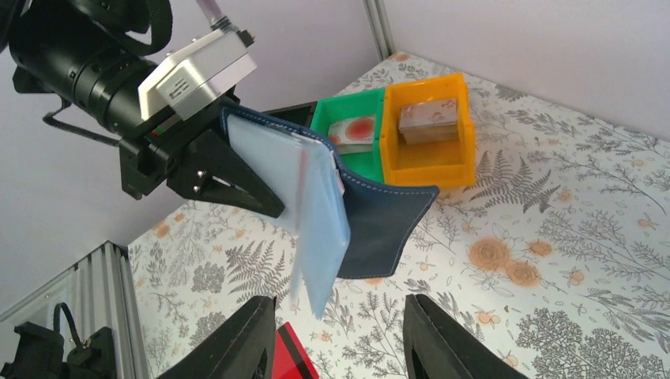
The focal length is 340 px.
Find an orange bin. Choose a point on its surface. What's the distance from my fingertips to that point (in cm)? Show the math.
Where the fingertips would meet: at (343, 313), depth ≈ 9.5 cm
Orange bin: at (422, 159), depth ≈ 53.4 cm
Ahead = object depth - fingertip depth = 53.4 - 9.5 = 43.9 cm
Right of the fingertips ≈ 13.3 cm
Down from the fingertips ≈ -8.5 cm
Total distance = √(ahead² + right² + down²) = √(43.9² + 13.3² + (-8.5)²) = 46.7 cm
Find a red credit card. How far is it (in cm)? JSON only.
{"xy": [291, 363], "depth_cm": 40.4}
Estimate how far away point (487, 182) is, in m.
0.47
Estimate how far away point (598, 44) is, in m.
0.41
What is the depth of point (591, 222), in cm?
38.6
